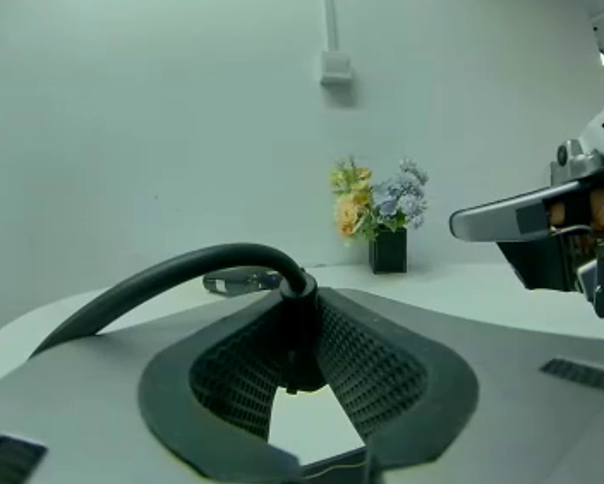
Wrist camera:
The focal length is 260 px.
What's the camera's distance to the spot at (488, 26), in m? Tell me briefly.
Close to 0.705 metres.
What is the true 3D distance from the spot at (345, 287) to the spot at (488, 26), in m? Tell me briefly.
1.206 metres
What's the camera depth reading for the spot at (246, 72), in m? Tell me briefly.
The spot at (246, 72) sits about 0.648 metres away.
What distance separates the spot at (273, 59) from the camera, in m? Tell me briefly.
It's 0.648 metres away.
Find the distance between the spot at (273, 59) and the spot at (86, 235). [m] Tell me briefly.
They're about 0.822 metres apart.
